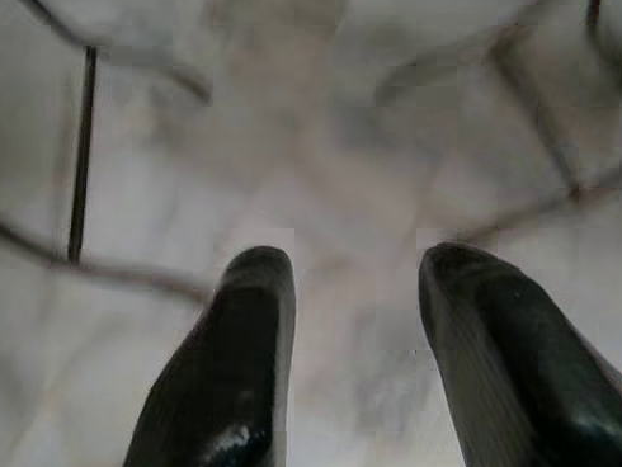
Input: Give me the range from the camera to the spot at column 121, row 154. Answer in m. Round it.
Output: 0.92 meters
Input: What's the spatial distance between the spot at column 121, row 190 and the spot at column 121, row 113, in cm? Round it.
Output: 19 centimeters
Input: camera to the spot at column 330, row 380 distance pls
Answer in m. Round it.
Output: 0.76 meters
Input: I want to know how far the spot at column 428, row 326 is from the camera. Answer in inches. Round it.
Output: 4 inches
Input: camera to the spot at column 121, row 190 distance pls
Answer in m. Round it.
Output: 0.88 meters
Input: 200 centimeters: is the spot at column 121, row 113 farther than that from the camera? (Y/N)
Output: N
